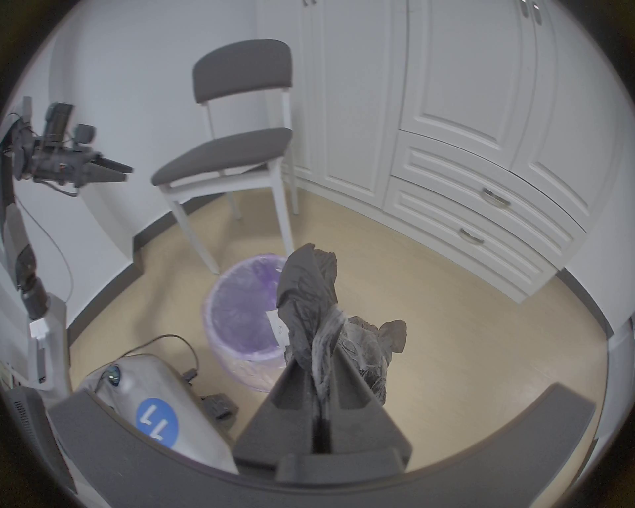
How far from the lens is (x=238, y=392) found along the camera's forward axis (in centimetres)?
37.6

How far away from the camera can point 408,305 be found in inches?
21.39

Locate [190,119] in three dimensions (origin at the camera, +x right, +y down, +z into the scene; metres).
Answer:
(-0.737, -0.784, 0.679)

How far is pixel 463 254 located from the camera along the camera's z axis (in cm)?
60.2

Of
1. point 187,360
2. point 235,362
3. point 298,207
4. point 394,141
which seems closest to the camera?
point 235,362

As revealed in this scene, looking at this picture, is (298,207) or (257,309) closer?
(257,309)

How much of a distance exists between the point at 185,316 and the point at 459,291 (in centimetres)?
107.4

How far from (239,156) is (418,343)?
0.704 metres

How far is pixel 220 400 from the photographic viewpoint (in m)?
0.288

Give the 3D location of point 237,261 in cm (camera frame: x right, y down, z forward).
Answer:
(-34.5, 2.9, 69.8)

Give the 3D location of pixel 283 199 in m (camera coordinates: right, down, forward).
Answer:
(-0.090, -0.147, 0.438)

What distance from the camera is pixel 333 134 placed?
689 mm

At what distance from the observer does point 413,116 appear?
0.434m

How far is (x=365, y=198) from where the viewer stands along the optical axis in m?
0.805

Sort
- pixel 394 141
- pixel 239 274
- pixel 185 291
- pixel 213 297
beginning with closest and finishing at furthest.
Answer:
pixel 213 297 < pixel 239 274 < pixel 394 141 < pixel 185 291

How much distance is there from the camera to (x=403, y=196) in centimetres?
65.8

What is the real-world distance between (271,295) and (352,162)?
2.185 feet

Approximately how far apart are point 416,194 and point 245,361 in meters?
0.760

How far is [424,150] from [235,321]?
77.0 centimetres

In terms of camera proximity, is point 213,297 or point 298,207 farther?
point 298,207

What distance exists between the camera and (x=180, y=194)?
1.247 ft

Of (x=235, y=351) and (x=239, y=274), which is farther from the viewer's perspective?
(x=239, y=274)

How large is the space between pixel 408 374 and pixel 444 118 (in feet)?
2.579
